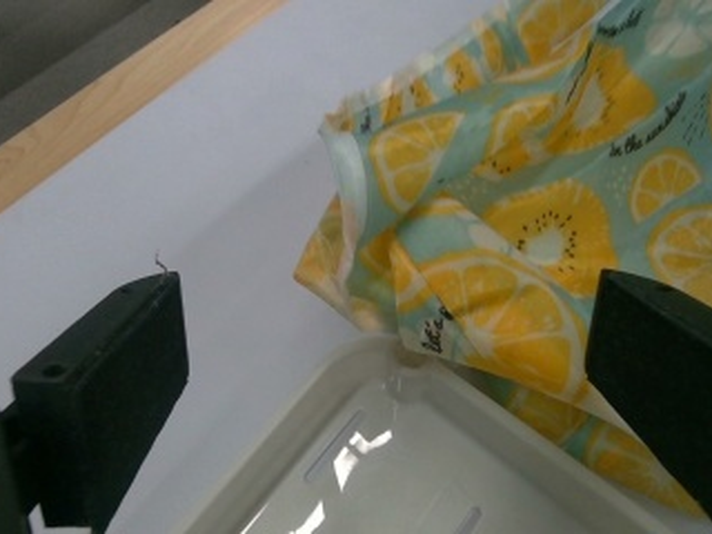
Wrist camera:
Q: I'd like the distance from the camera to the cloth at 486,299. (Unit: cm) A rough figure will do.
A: 15
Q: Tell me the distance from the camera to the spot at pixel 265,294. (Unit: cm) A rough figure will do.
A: 27
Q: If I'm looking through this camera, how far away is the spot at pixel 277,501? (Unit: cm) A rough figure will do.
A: 22
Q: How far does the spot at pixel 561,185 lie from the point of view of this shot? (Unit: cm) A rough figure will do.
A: 19
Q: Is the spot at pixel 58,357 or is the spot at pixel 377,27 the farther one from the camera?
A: spot at pixel 377,27
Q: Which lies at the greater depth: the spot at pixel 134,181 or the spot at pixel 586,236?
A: spot at pixel 134,181
